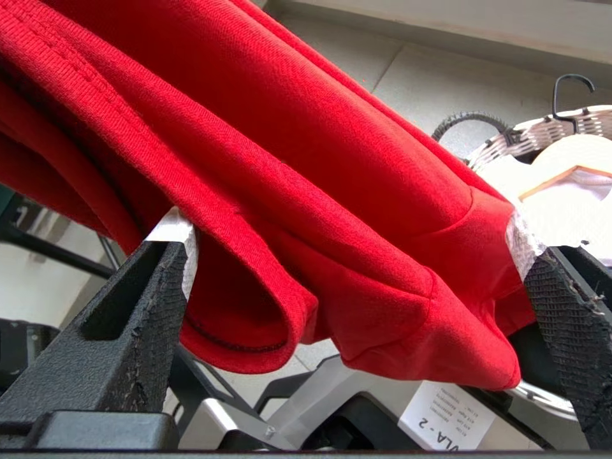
the surface at (372, 435) distance to camera - 23.9 inches
camera range to the surface at (134, 222) - 5.6 inches
the surface at (284, 388) rearward offset from the surface at (248, 205) - 24.0 inches
